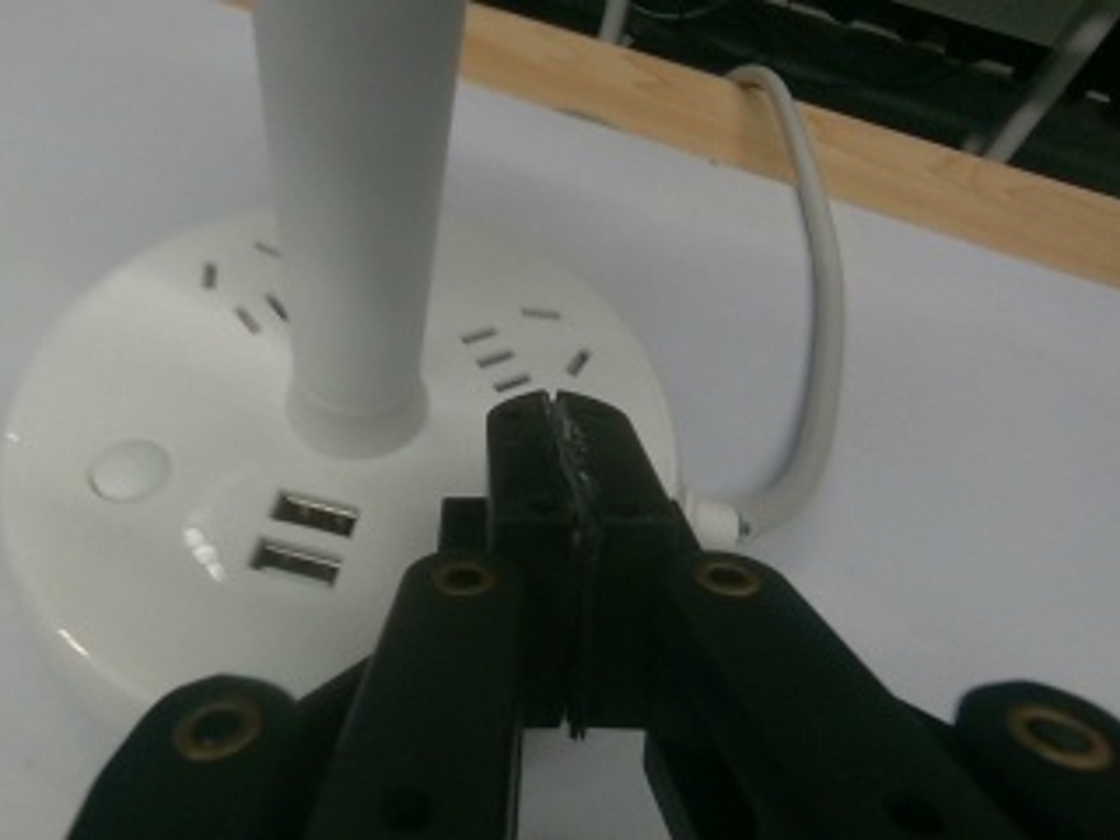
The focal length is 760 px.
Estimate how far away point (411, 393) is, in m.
0.126
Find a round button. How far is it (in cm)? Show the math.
Pixel: (127, 470)
Edge pixels: (89, 472), (169, 472)
Span in the image = 169 - 89 = 80 px
Actual span ≈ 1.2 cm
Distance = focal length · actual span / span in the image = 760 · 1.2 / 80 = 11.4 cm
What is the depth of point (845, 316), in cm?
20.7
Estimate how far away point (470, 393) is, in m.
0.139
